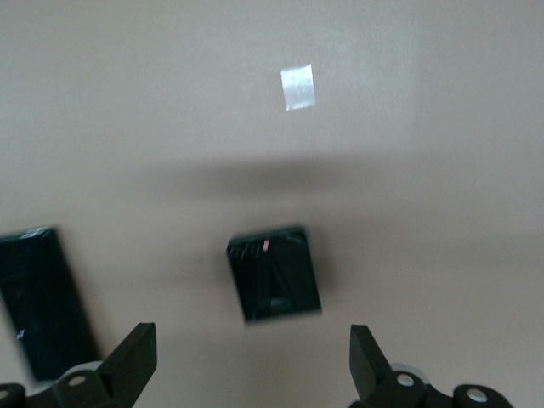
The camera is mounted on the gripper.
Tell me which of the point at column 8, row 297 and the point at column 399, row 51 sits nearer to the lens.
The point at column 399, row 51.
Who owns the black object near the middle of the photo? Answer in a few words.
Can't tell from the photo
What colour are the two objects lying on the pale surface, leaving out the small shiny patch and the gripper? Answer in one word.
Black
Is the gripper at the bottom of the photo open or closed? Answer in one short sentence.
The gripper is open.
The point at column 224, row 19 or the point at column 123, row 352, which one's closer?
The point at column 123, row 352.
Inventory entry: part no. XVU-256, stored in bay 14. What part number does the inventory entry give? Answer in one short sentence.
The part number is XVU-256.
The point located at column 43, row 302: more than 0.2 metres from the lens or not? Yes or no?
Yes.
